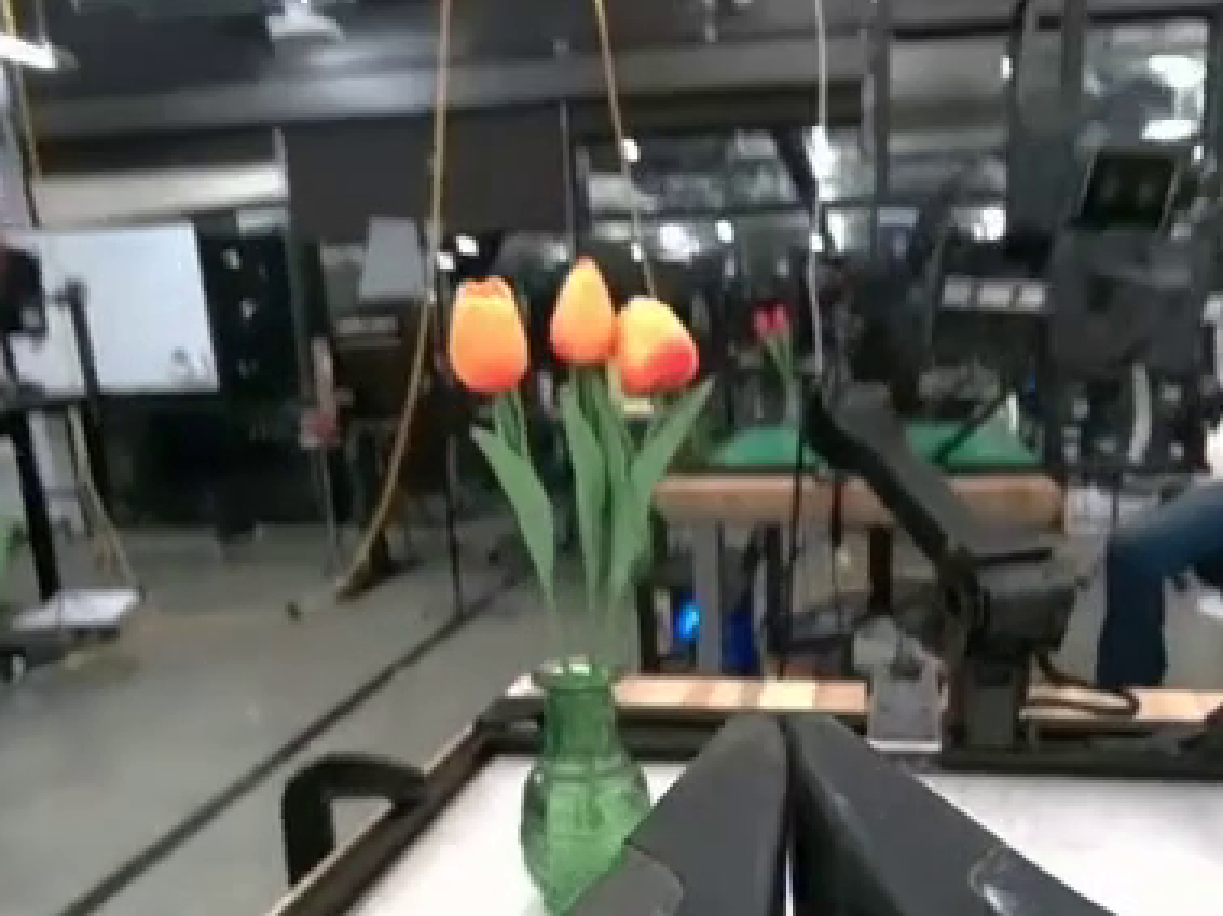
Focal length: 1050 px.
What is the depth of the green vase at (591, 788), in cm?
56.0
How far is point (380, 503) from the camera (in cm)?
486.3
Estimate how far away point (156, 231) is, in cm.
490.5
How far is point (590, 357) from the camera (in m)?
0.485
